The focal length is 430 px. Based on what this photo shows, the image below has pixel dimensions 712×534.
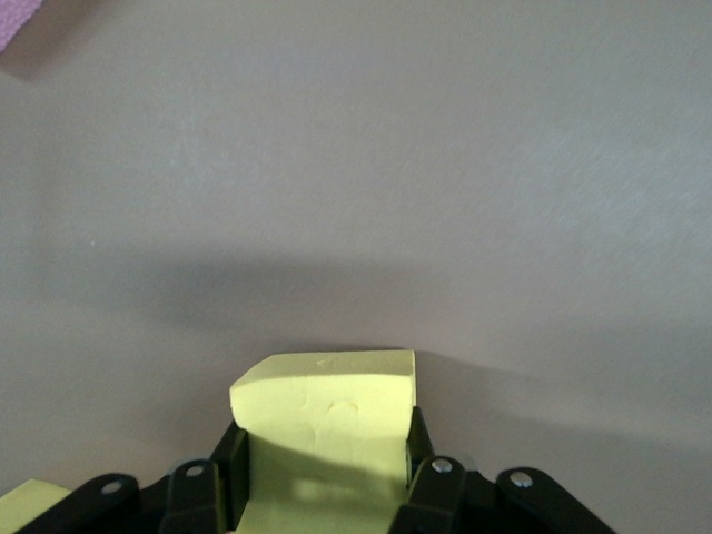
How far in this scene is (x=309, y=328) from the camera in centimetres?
20.3

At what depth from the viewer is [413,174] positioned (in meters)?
0.190

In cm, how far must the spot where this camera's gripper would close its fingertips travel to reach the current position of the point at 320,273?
6.9

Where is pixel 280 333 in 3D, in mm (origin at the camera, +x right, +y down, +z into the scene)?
(-37, 31, 205)

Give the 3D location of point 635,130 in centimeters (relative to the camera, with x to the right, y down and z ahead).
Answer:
(11.3, -5.6, 17.3)

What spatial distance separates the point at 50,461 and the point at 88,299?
0.096 meters

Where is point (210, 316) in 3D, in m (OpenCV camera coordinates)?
(-0.073, 0.023, 0.211)

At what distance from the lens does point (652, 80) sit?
0.561ft

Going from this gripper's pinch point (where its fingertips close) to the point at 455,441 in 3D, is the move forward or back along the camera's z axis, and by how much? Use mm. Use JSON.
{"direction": "forward", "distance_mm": 32}

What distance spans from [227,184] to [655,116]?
18.7 cm

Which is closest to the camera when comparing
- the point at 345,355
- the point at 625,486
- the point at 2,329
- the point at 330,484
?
the point at 330,484

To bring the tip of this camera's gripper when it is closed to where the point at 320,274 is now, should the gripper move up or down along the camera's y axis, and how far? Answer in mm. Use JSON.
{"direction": "up", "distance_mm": 57}

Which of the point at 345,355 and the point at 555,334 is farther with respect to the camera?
the point at 555,334

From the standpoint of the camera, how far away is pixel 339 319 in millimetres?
200

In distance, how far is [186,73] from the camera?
8.06 inches

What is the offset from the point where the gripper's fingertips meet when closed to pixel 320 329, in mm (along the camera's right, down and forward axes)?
(-7, -31, 38)

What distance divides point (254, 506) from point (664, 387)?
6.66 inches

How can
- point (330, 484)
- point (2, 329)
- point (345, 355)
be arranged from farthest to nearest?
point (2, 329) → point (345, 355) → point (330, 484)

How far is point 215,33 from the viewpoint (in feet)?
0.658

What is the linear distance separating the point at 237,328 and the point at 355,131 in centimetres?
10.8

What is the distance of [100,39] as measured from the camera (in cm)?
21.0

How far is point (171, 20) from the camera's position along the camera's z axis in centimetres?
20.3

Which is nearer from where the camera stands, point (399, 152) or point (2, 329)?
point (399, 152)

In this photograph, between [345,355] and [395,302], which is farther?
[395,302]

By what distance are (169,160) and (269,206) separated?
0.056 m

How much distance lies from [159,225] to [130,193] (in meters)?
0.022

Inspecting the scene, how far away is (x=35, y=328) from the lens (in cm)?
23.0
